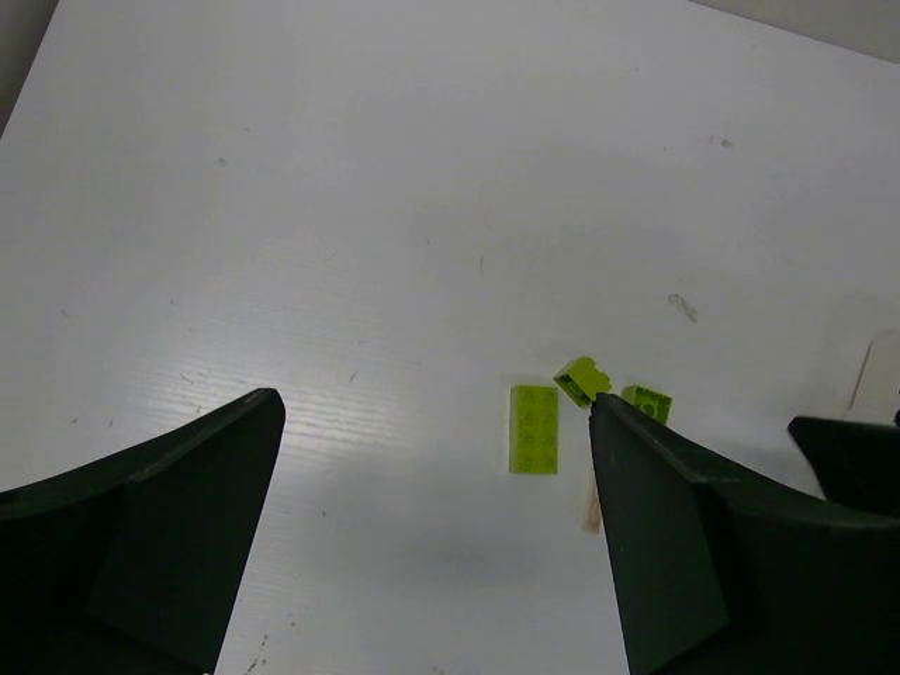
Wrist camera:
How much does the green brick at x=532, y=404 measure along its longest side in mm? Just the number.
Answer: 62
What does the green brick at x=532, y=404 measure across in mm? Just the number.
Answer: 34
